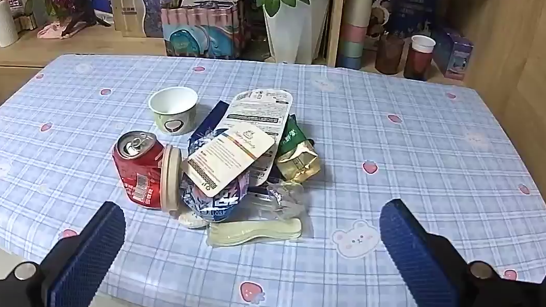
The gold foil packet at (299, 164) has a width of 56 mm.
The distance separating the gold foil packet at (299, 164) and the blue checked cloth at (408, 147) is roughly 236 mm.
Of the pale plastic spoon at (253, 231) and the blue checked cloth at (408, 147), the lower depth value goes to the pale plastic spoon.
Checking the crushed red soda can at (139, 167) against the gold foil packet at (299, 164), the one with less depth is the crushed red soda can.
